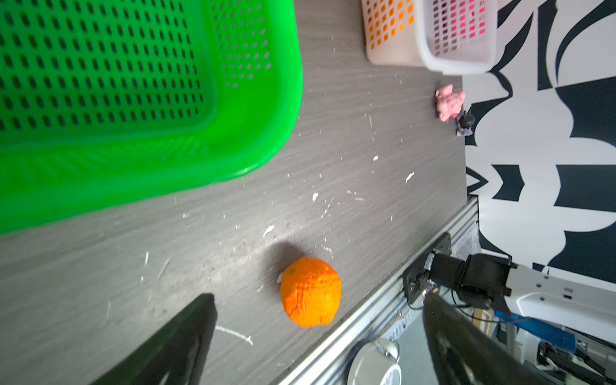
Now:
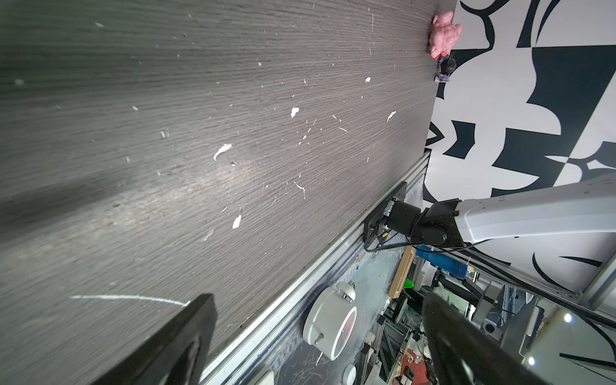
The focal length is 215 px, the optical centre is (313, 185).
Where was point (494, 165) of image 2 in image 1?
[556, 204]
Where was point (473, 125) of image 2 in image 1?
[516, 167]
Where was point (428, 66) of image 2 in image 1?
[442, 127]
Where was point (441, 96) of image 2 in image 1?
[473, 144]
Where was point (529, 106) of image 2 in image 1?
[575, 141]
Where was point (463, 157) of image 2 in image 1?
[516, 199]
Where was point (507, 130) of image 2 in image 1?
[558, 167]
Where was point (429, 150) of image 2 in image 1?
[476, 196]
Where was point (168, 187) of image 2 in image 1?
[239, 256]
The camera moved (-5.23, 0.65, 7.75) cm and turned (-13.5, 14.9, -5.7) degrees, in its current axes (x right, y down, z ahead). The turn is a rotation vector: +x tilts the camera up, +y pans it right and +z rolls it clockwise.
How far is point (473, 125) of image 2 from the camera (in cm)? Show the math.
Same point in image 1: (516, 167)
Lens distortion: small
Corrected for the turn = (516, 167) rotated by (13.5, -14.9, 5.7) degrees = (437, 137)
Shift in x = 437 − 473 = -36 px
Pixels from centre = 437 − 313 = 124 px
Depth = (focal length × move right − pixels from centre × move ahead) / shift = (215 × (-5.23) − 124 × 7.75) / (-36) = (-1124.45 − 961) / (-36) = -2085.45 / (-36) = 57.9 cm
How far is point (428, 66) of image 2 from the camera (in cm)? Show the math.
Same point in image 1: (442, 127)
Lens distortion: small, but non-square pixels can throw off triangulation
Estimated depth ≈ 44.7 cm
